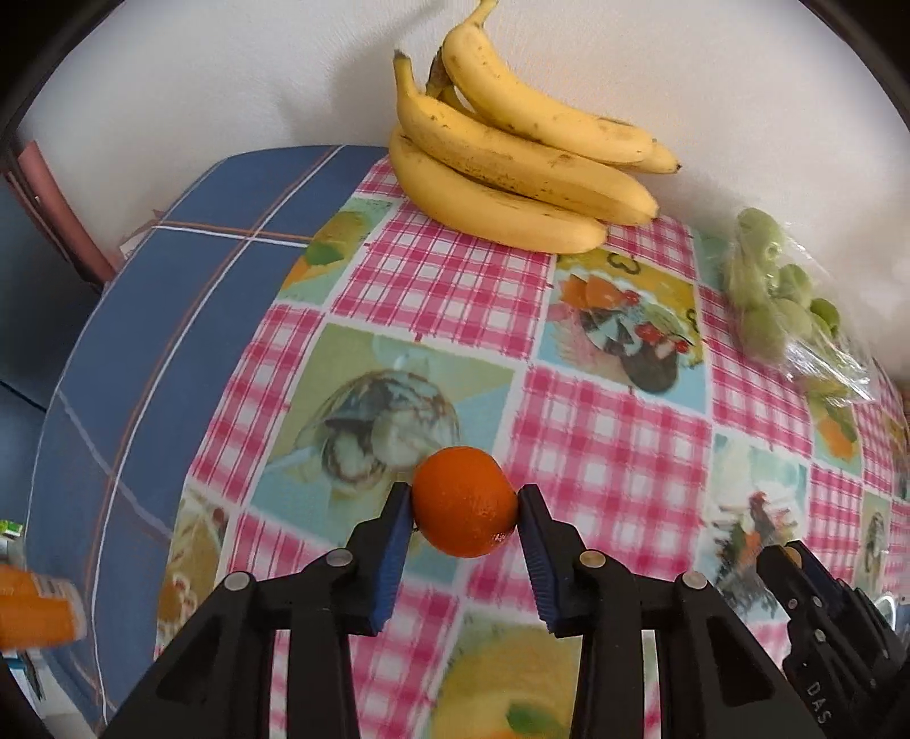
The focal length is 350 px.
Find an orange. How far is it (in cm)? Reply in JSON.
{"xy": [462, 498], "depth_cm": 10.5}
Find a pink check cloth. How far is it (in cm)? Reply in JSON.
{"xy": [617, 460], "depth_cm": 16.9}
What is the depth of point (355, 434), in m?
0.173
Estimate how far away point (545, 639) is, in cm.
13.7
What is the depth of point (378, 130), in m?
0.265
